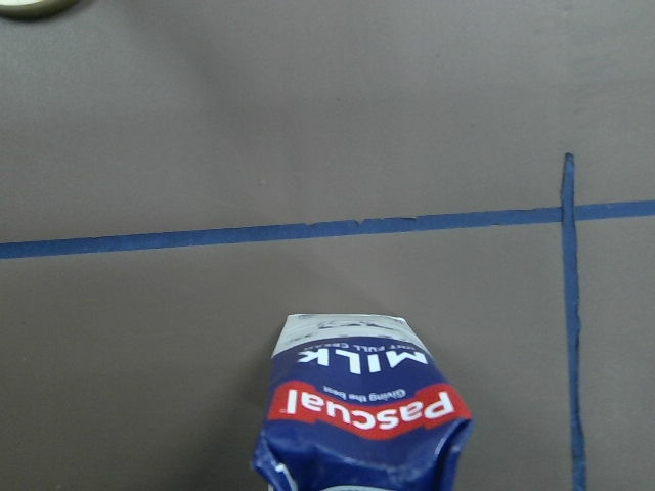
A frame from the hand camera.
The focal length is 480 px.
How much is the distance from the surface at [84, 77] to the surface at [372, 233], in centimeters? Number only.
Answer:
20.7
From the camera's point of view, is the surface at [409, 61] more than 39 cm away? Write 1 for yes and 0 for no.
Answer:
0
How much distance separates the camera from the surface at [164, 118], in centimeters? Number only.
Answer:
30.1
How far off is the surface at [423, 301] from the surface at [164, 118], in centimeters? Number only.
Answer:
20.2
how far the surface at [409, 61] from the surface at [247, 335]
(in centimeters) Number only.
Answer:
20.3
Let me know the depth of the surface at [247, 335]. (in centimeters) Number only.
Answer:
30.7
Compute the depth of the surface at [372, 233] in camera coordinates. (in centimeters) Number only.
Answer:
30.5
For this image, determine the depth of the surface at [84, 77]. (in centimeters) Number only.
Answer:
30.0
